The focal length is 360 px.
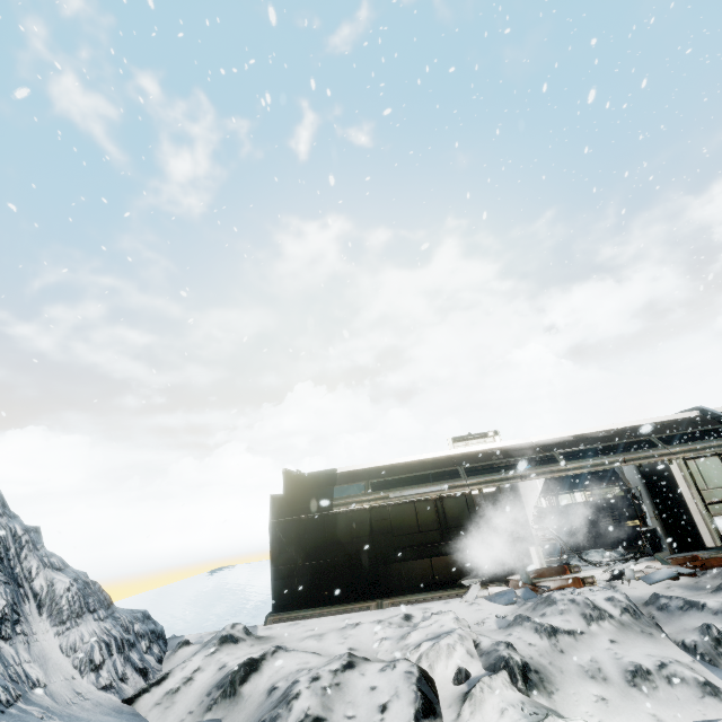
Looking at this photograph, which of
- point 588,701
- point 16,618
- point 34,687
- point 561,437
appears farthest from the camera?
point 561,437

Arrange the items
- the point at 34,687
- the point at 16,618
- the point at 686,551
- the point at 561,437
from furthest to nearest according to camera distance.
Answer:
the point at 561,437 > the point at 686,551 > the point at 16,618 > the point at 34,687

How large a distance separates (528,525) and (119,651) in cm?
1144

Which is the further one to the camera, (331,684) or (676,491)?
(676,491)

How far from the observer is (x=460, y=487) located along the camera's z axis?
12.9 metres

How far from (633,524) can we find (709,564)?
9377 millimetres

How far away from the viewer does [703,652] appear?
669 centimetres

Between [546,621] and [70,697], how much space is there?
954 centimetres

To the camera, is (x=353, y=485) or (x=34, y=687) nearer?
(x=34, y=687)

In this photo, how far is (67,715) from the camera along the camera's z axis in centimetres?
642

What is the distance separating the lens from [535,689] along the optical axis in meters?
6.22

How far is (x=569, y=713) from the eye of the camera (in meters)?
5.88

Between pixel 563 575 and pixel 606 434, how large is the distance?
729 centimetres

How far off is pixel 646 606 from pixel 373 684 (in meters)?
6.70

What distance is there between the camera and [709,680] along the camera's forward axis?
603cm

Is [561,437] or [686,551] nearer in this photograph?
[686,551]

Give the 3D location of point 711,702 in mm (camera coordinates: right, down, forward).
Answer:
(5507, 5365, 5676)

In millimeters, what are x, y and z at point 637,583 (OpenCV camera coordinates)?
(7630, 6138, 9945)

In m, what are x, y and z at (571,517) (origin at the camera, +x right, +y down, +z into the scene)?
(11.21, 8.32, 19.23)

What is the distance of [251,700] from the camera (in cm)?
693

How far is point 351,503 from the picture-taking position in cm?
1316

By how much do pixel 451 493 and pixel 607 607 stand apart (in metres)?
5.22

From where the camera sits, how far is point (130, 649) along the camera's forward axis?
8.33 meters
